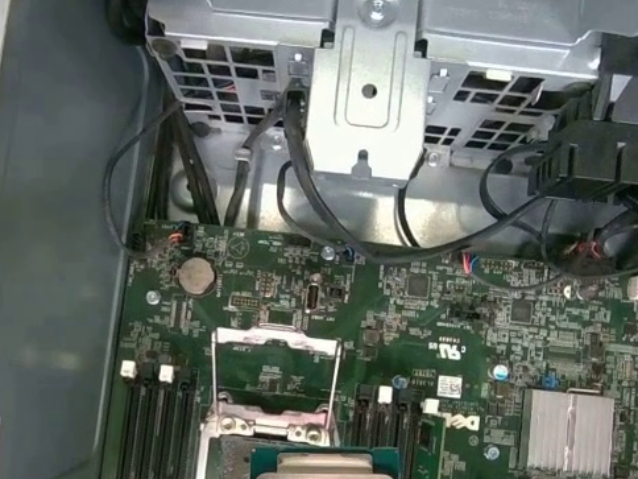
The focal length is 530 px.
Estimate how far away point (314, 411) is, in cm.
28.6
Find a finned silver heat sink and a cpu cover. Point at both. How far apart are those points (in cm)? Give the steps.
Finned silver heat sink: at (564, 430), depth ≈ 27.1 cm
Cpu cover: at (278, 362), depth ≈ 28.9 cm
Offset across the image ≈ 15.4 cm
Depth offset = 28.9 − 27.1 = 1.8 cm
Straight-line distance = √(offset across the image² + depth offset²) = √(15.4² + 1.8²) = 15.5 cm
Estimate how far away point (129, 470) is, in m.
0.285
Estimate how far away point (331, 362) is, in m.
0.288
